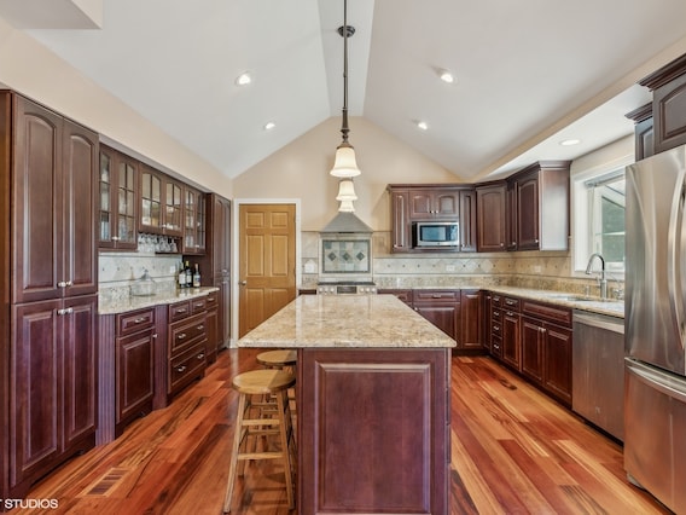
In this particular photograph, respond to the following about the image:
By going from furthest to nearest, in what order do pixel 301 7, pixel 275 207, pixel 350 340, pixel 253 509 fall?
pixel 275 207 → pixel 301 7 → pixel 253 509 → pixel 350 340

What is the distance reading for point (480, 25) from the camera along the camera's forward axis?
2.64m

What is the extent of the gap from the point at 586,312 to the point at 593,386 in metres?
0.51

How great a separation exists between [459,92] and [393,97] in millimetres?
1031

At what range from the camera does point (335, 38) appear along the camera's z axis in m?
3.52

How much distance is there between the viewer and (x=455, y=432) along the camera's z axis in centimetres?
270

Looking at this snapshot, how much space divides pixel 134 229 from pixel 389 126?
354cm

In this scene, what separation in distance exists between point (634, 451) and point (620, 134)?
8.03ft

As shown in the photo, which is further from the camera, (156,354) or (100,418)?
(156,354)

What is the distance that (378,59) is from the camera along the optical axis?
372cm

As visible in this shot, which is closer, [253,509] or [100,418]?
[253,509]

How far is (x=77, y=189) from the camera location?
230 centimetres

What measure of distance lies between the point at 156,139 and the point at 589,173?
4.00 meters

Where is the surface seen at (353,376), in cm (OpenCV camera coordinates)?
(4, 51, 165)

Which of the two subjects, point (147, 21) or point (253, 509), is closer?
point (253, 509)

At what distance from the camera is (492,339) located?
4.60 m

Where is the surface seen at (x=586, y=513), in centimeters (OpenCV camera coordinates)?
(117, 123, 184)

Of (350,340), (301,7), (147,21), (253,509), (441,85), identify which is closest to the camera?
(350,340)

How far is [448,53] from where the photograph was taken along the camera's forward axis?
3060 millimetres

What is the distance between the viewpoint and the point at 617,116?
9.01 feet

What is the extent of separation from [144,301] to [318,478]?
210 centimetres

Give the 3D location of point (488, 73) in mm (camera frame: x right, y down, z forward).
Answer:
(1163, -1471, 3053)

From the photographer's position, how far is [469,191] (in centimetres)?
515
